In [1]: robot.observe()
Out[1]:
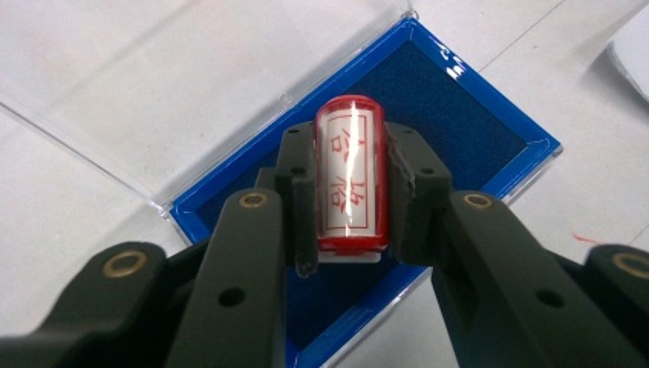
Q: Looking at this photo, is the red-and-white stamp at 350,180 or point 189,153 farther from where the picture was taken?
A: point 189,153
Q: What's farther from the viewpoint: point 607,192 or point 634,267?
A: point 607,192
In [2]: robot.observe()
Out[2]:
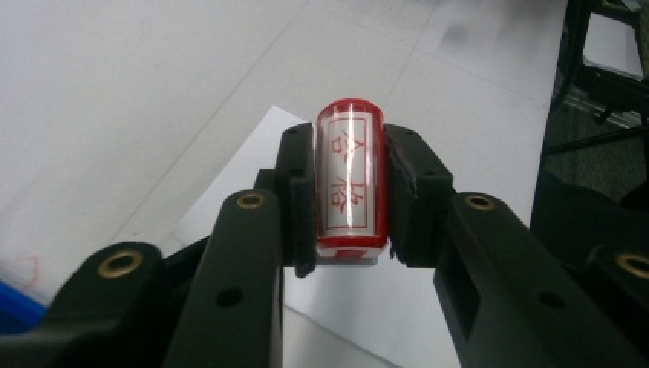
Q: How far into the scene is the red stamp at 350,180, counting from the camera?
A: around 10.0cm
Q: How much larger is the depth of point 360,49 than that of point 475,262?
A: around 17.8cm
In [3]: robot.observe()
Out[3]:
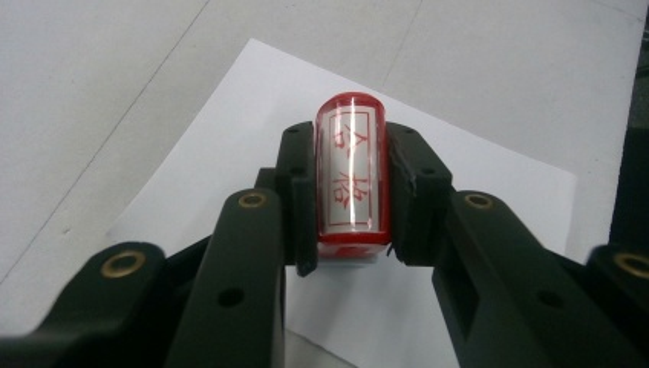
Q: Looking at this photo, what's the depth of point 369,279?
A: around 11.9cm
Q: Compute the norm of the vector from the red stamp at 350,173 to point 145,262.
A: around 5.8cm
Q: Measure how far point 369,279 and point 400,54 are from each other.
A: around 10.1cm
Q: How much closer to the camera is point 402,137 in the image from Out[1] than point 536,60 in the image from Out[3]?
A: 5.3cm
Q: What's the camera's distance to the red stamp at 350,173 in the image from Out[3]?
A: around 9.9cm
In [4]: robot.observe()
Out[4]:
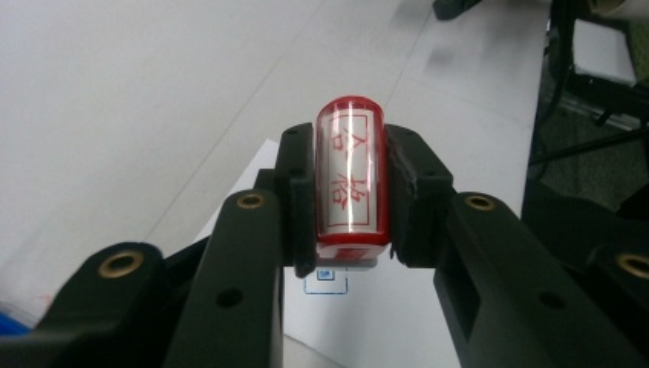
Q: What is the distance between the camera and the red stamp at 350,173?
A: around 10.0cm
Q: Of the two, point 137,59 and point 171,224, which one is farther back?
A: point 137,59
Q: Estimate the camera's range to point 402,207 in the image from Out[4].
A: around 8.9cm
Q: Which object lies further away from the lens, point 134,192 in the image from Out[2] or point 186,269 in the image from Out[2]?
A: point 134,192 in the image from Out[2]
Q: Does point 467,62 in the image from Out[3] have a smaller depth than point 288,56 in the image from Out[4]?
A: yes
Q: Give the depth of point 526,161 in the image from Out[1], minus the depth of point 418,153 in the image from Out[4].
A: 3.2cm
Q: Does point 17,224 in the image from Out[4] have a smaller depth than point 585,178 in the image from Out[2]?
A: yes
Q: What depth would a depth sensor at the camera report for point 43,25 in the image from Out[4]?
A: around 25.6cm
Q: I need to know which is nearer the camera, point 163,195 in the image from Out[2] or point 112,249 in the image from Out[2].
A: point 112,249 in the image from Out[2]
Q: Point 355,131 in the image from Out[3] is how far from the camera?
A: around 10.2cm
